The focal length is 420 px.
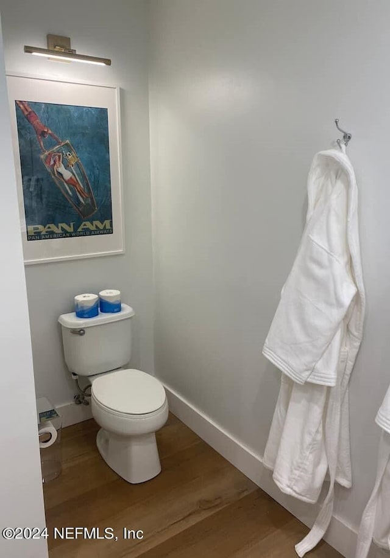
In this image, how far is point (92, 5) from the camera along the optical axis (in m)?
2.20

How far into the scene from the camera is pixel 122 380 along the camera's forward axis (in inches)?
88.4

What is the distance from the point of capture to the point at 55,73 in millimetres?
2156

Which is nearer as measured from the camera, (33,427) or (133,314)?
(33,427)

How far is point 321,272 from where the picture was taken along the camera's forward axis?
1.46 m

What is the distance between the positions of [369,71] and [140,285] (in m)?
1.78

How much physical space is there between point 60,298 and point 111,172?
78 centimetres

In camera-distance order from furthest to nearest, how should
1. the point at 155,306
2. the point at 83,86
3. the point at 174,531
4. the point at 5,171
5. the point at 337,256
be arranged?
the point at 155,306 → the point at 83,86 → the point at 174,531 → the point at 337,256 → the point at 5,171

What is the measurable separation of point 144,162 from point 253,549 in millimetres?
2079

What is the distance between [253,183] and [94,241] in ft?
3.39

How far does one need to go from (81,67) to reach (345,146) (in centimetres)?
150

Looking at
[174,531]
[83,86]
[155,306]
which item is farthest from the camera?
[155,306]

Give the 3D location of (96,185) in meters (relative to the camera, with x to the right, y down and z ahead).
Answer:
(-0.56, -0.53, 2.39)

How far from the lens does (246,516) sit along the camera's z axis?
1.94m

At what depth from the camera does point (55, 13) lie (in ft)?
6.89

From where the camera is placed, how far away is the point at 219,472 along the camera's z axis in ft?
7.25

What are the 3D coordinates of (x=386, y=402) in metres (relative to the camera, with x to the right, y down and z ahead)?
(0.59, 0.38, 1.30)

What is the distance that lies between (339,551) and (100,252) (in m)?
1.87

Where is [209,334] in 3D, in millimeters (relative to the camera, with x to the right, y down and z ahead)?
(78, 307, 2314)

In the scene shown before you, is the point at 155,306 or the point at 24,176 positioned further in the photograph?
the point at 155,306

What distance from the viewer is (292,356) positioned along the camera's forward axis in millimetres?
1548

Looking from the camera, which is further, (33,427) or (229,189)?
(229,189)

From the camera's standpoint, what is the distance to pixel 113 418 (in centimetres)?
201
